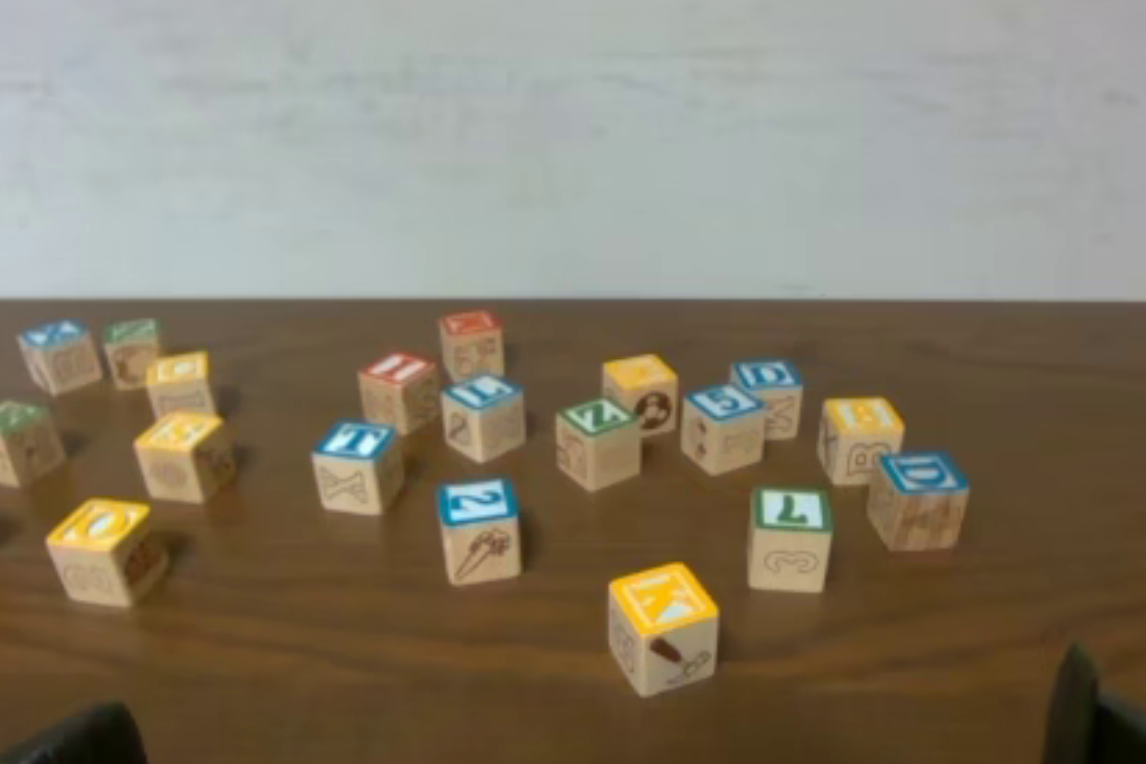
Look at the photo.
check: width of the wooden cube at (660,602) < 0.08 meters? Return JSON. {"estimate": true}
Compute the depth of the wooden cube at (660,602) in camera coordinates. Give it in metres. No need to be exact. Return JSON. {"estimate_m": 0.31}
